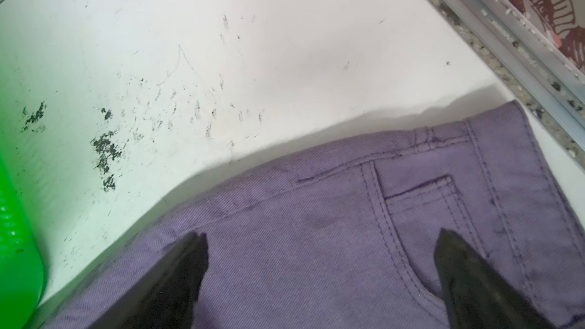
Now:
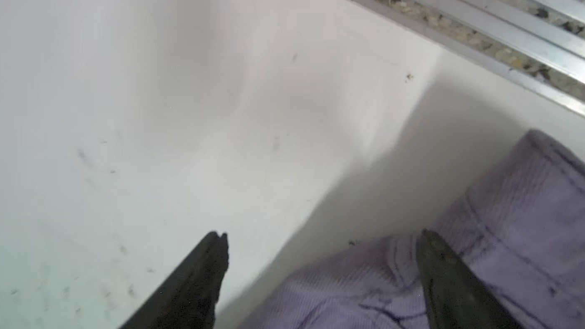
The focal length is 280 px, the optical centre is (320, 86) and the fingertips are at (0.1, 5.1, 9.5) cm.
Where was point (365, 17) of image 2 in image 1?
[437, 18]
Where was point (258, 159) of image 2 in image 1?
[331, 70]
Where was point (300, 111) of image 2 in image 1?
[372, 54]
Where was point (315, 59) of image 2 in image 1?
[394, 28]
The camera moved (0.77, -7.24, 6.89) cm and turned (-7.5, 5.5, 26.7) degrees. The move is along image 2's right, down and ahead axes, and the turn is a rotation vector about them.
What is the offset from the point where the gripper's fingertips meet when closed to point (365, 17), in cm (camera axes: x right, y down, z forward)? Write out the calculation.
In image 1: (437, 18)
Lens distortion: small
Corrected for the turn = (437, 18) rotated by (7.5, -5.5, -26.7) degrees = (361, -60)
Parallax in y = -60 - 17 = -77 px
Pixels from centre = -60 - 86 = -146 px
Depth = (focal length * move down - pixels from centre * move ahead) / parallax = (280 * (-7.24) - (-146) * 6.89) / (-77) = (-2027.2 - (-1005.94)) / (-77) = -1021.26 / (-77) = 13.3 cm
Right of the camera ≈ 2.1 cm
Down from the camera ≈ -3.1 cm
From the fingertips = (right, down, depth) - fingertips = (2.1, -3.1, 13.3) - (0.1, 5.1, 9.5) = (2.0, -8.2, 3.8) cm
If I closed now, would that point be between the fingertips? no
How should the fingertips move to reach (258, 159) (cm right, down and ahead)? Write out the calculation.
In image 1: (331, 70)
Lens distortion: small
Corrected for the turn = (331, 70) rotated by (7.5, -5.5, -26.7) degrees = (288, 37)
Parallax in y = 37 - 159 = -122 px
Pixels from centre = 37 - 86 = -49 px
Depth = (focal length * move down - pixels from centre * move ahead) / parallax = (280 * (-7.24) - (-49) * 6.89) / (-122) = (-2027.2 - (-337.61)) / (-122) = -1689.59 / (-122) = 13.8 cm
Right of the camera ≈ -3.1 cm
Down from the camera ≈ 3.4 cm
From the fingertips = (right, down, depth) - fingertips = (-3.1, 3.4, 13.8) - (0.1, 5.1, 9.5) = (-3.2, -1.7, 4.3) cm
If I closed now, would that point be between the fingertips? no
